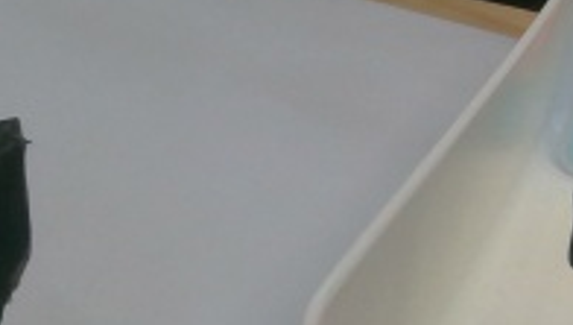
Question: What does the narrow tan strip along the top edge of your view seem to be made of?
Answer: It seems to be made of wood.

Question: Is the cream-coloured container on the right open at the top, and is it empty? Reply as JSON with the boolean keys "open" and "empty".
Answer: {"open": true, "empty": false}

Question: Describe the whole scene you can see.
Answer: A plain grey-white surface fills much of the view, with a tan strip and a dark area at the top right. A cream-coloured, raised-edge container takes up the right side, with a pale bluish item partly visible at the edge. A dark object, probably part of your gripper, pokes in from the left.

Question: Estimate the distance that separates the spot at (92, 142) and the tray at (378, 308). Use centimetres.
Answer: 20.5 centimetres

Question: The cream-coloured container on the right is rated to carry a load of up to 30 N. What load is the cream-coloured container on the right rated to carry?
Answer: It is rated to carry up to 30 N.

